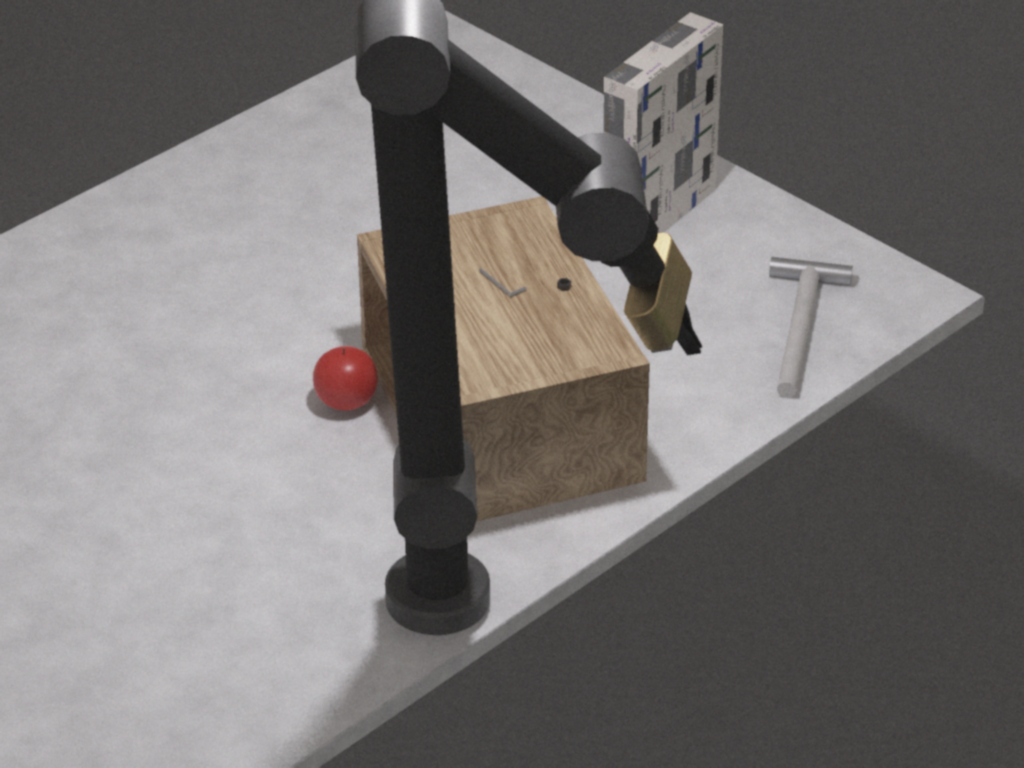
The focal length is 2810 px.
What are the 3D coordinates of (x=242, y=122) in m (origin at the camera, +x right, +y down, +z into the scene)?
(-0.394, -0.382, 4.104)

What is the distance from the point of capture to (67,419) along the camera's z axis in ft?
11.703

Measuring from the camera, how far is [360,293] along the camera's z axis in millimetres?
3615

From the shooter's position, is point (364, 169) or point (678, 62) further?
point (364, 169)

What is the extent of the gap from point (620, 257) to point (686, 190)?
3.265 ft

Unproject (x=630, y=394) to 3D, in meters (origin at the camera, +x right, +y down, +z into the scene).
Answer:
(0.142, 0.013, 3.370)

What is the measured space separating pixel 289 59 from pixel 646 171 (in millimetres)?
2103

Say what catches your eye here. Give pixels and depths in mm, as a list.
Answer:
- box [671, 115]: 3768 mm
- hex key [500, 286]: 3466 mm

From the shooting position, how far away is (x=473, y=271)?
3.498 metres

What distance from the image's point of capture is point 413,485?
3.133m

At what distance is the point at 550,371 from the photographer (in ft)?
10.957

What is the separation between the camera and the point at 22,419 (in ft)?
11.705

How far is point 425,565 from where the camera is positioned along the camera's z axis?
321.7 cm

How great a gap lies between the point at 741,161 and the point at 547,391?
2.199m

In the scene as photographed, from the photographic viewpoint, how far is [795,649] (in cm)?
437.4

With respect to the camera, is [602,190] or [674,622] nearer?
[602,190]

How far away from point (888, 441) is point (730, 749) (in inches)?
30.95

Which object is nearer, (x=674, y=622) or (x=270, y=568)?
(x=270, y=568)
